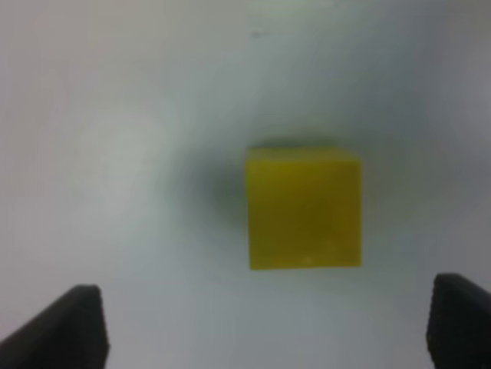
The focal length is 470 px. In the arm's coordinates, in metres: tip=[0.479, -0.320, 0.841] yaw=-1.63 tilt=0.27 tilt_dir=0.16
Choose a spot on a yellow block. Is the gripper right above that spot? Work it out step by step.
Yellow block: pixel (304, 191)
Where the gripper would land: (257, 256)
Error right in the picture ≈ 0.016 m
Error up in the picture ≈ 0.023 m
Picture right, in the arm's axes = (cos(yaw), sin(yaw)) = (cos(-1.63), sin(-1.63)) = (-0.059, -0.998)
Picture up, in the arm's axes = (-sin(yaw), cos(yaw)) = (0.998, -0.059)
Move = error right × picture right + error up × picture up = 0.016 × (-0.059, -0.998) + 0.023 × (0.998, -0.059) = (0.022, -0.017) m
New position = tip + move = (0.479, -0.320) + (0.022, -0.017) = (0.501, -0.337) m
Distance to move = √(0.022² + (-0.017)²) = 0.028 m
Lined up (within 0.02 m)? 0.028 ≥ 0.02, so no
